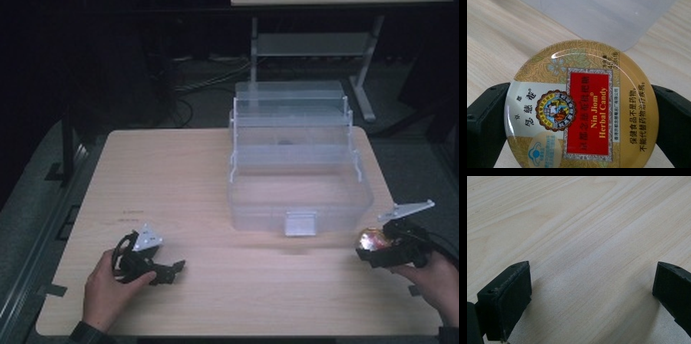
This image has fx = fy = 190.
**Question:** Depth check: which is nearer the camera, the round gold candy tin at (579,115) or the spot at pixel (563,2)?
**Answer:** The round gold candy tin at (579,115).

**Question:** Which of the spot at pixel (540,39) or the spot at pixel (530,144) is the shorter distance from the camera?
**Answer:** The spot at pixel (530,144).

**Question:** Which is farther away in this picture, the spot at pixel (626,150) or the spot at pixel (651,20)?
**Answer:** The spot at pixel (651,20).

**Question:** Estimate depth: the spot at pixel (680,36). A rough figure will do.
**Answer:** 8 inches.

